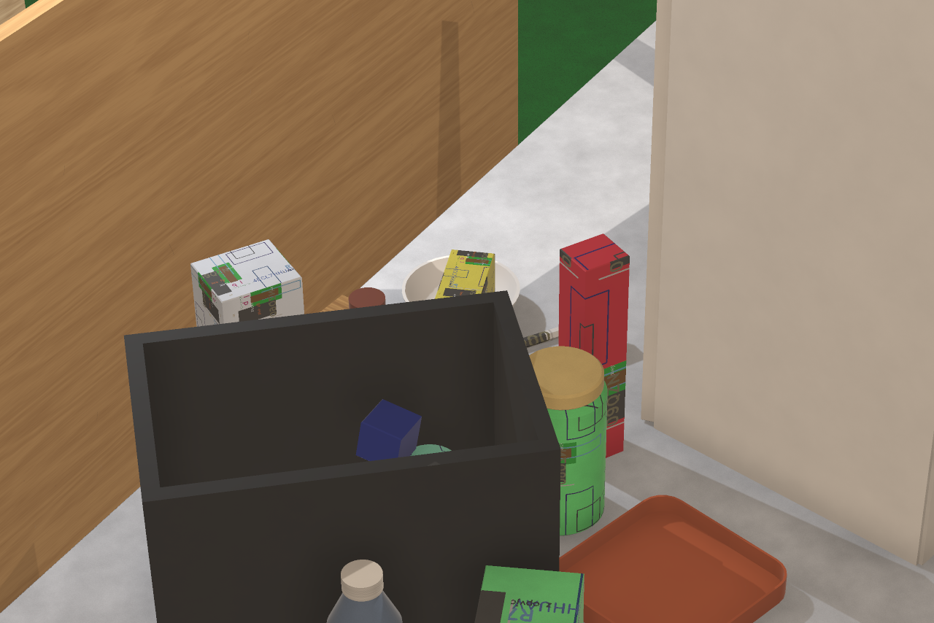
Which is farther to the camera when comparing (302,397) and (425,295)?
(425,295)

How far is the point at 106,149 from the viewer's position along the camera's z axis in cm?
235.4

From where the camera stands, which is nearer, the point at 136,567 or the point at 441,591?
the point at 441,591

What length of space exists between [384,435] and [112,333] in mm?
702

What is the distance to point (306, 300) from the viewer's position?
2.79 meters

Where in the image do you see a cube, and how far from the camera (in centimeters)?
(388, 432), 183.3 centimeters

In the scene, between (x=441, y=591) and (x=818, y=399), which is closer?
(x=441, y=591)

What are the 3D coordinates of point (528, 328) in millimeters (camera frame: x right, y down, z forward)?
(57, 16, 2196)

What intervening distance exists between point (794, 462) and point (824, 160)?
11.73 inches

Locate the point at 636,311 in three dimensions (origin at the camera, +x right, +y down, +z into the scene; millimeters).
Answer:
(158, 0, 2216)

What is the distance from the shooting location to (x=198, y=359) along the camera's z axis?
6.023 ft

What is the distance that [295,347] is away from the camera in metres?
1.85

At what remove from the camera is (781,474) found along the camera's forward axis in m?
1.99

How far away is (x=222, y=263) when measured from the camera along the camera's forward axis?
191.3 cm

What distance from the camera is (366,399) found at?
6.196 feet

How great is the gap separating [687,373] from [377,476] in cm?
41.2

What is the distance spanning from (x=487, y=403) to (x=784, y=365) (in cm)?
24.3

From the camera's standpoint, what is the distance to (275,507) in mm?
1692
